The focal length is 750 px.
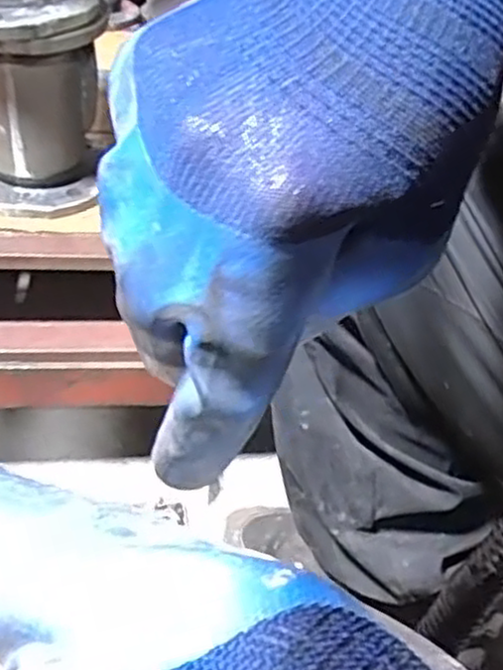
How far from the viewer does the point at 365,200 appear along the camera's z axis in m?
0.160

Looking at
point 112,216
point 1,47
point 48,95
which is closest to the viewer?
point 112,216

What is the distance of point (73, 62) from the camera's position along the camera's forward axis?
77.5 cm

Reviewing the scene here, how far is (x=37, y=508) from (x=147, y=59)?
0.111m

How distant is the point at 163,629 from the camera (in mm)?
95

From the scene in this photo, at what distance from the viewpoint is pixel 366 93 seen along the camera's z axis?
6.39 inches

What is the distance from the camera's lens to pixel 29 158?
0.836m

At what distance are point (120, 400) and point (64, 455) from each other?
0.411 feet

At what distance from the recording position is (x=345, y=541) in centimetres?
49.7

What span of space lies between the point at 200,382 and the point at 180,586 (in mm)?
86

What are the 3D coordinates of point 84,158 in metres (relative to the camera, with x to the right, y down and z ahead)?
(-0.198, -0.211, 0.894)

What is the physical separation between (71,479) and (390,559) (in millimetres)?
356

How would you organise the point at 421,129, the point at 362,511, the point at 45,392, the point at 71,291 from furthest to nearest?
the point at 71,291, the point at 45,392, the point at 362,511, the point at 421,129

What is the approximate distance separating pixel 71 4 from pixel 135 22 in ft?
2.201

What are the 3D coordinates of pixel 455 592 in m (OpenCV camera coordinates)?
(0.086, 0.108, 0.313)

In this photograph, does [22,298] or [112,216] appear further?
[22,298]

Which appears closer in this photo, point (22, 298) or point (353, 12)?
point (353, 12)

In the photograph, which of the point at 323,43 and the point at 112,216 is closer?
the point at 323,43

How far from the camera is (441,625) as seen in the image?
1.034 feet

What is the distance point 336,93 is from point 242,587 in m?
0.108

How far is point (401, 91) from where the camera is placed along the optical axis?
6.42 inches

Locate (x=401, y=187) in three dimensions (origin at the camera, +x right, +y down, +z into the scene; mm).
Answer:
(33, -33, 165)

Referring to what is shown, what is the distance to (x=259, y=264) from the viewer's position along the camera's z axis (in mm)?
163
